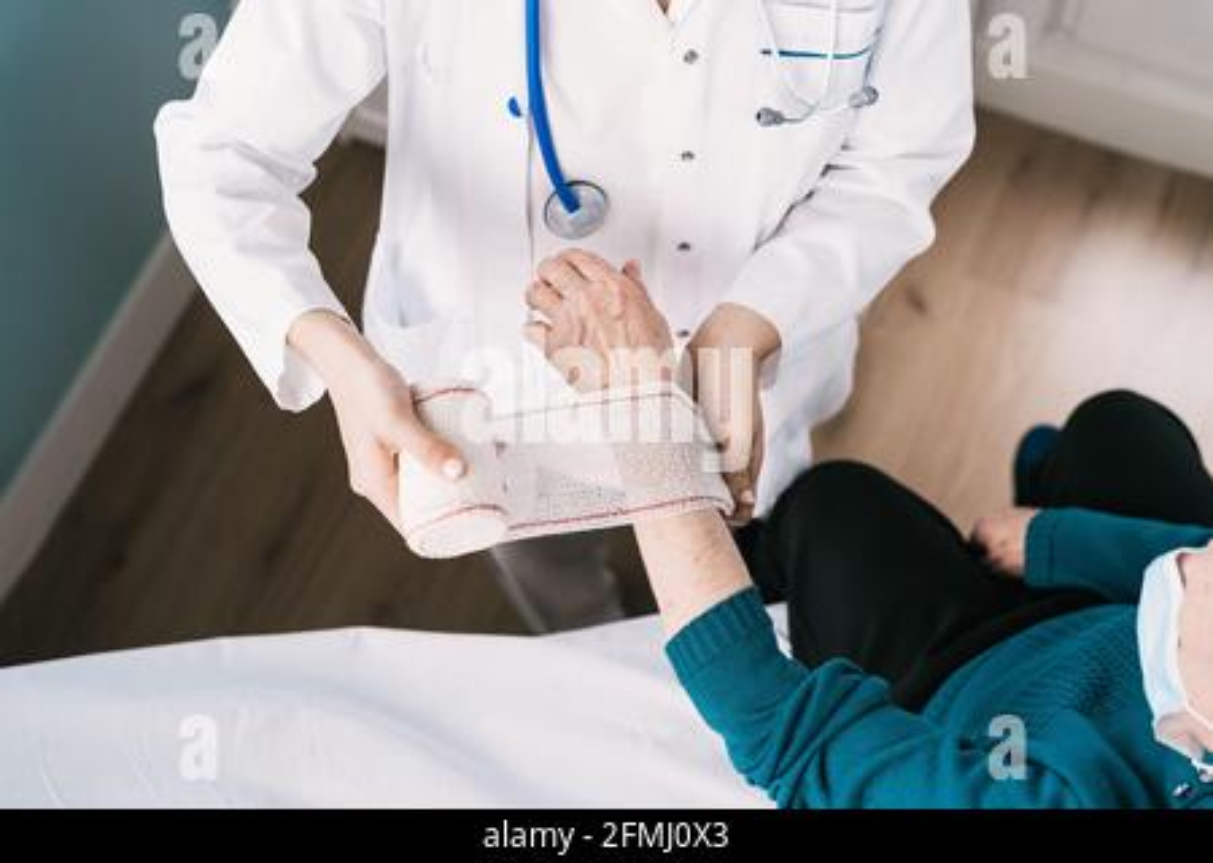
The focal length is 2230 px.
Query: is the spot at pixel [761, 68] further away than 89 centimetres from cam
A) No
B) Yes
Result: B
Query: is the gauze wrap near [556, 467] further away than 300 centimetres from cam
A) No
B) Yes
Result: A
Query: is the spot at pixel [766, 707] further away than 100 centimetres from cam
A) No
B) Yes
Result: B
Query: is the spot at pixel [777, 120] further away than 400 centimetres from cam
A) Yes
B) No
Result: B
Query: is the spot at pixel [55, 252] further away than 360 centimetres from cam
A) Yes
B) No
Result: B
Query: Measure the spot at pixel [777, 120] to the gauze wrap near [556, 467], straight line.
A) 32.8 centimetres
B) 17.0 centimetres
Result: A
